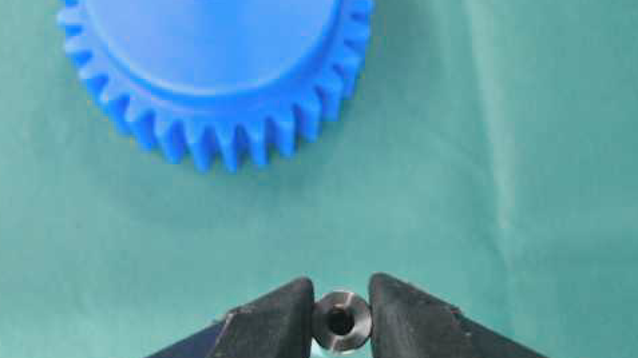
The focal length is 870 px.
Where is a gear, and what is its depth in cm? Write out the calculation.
Position in the image: (213, 30)
Edge pixels: (66, 50), (365, 50)
Span in pixels = 365 - 66 = 299 px
True span: about 8.1 cm
Depth = focal length * true span / span in pixels = 870 * 8.1 / 299 = 23.6 cm
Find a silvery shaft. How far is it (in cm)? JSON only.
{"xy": [341, 319], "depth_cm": 16.3}
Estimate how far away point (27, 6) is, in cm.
26.5
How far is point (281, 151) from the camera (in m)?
0.257
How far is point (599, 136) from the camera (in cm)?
26.5
